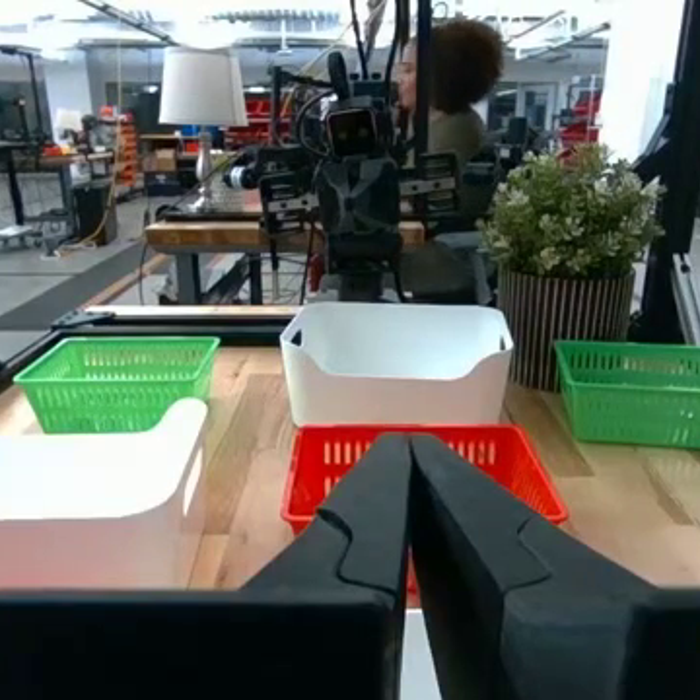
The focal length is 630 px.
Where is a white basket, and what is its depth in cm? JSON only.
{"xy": [434, 380], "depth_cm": 52.2}
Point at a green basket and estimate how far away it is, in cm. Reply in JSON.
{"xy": [654, 395], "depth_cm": 50.9}
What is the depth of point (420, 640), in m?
0.327
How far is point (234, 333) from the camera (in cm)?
78.5
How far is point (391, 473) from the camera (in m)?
0.086
